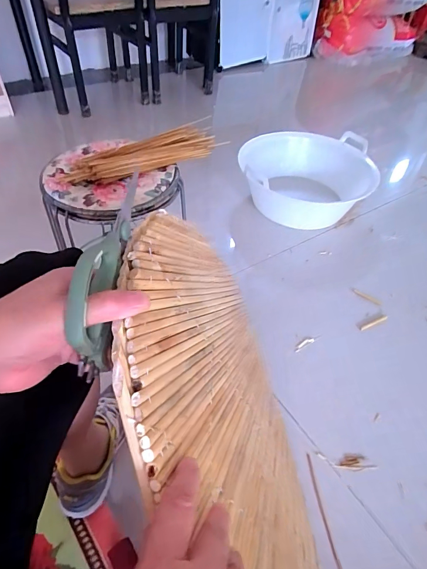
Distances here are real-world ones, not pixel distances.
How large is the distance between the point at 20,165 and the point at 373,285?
1866mm

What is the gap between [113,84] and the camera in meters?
2.178

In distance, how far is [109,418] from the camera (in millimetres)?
650

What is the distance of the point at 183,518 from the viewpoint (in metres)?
0.188

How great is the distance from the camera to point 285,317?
3.050 ft

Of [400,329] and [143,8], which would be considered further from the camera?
[143,8]

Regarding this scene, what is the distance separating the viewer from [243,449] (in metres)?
0.371

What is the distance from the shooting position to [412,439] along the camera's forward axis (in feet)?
2.394

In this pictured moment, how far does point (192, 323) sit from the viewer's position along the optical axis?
368mm

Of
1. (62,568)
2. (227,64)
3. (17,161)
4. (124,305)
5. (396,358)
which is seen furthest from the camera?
(227,64)

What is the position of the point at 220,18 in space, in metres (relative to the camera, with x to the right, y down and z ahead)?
(0.040, -1.579, 2.100)

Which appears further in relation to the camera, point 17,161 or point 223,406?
point 17,161

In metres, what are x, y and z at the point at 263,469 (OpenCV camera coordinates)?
(0.058, 0.217, 0.415)

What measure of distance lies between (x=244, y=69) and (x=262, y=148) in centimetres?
148.1

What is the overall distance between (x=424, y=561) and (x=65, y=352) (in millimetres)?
697

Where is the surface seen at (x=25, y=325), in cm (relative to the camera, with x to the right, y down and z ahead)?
(-11.7, 2.6, 22.0)

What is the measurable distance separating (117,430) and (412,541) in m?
0.549

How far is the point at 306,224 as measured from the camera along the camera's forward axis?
3.839 feet

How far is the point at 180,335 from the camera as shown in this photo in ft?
1.072

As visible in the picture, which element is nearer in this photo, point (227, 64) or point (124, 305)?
point (124, 305)

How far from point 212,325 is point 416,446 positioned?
57.9 cm

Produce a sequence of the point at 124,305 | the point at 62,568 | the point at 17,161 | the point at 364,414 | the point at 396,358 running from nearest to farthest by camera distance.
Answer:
the point at 124,305, the point at 62,568, the point at 364,414, the point at 396,358, the point at 17,161

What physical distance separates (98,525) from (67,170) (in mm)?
687
